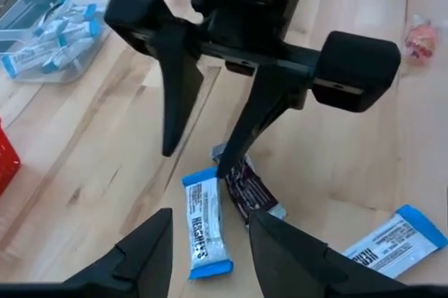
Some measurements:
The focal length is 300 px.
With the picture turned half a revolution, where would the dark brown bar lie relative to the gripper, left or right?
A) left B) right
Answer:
A)
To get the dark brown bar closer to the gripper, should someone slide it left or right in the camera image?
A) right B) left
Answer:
B)
